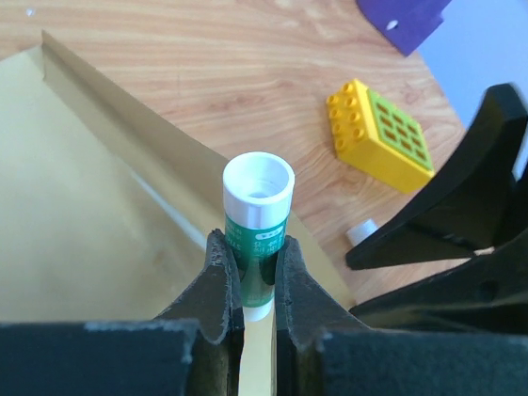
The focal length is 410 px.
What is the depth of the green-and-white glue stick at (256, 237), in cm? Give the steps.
Actual size ≈ 1.7 cm
Edges: (225, 237), (283, 237)
Apparent size = 283 - 225 = 58 px
Distance = focal length · actual size / apparent size = 410 · 1.7 / 58 = 12.0 cm
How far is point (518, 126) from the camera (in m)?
0.153
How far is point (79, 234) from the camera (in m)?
0.160
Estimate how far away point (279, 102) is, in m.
0.301
